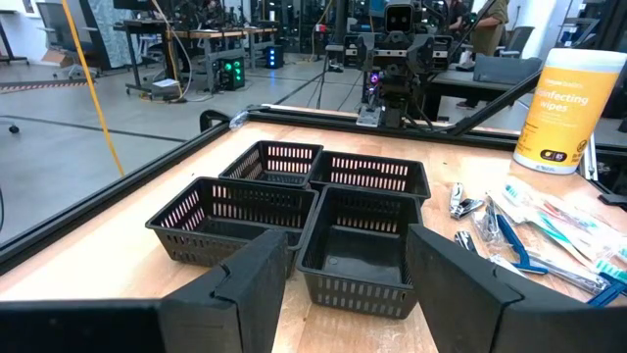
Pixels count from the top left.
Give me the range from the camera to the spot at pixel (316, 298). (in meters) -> 0.288m
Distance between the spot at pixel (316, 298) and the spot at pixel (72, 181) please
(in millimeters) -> 2529mm
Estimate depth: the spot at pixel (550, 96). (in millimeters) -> 560mm
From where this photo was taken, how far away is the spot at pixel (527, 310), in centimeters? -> 5.4cm
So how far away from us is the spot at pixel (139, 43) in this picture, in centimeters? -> 457.4cm
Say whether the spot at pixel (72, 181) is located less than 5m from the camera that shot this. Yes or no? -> Yes
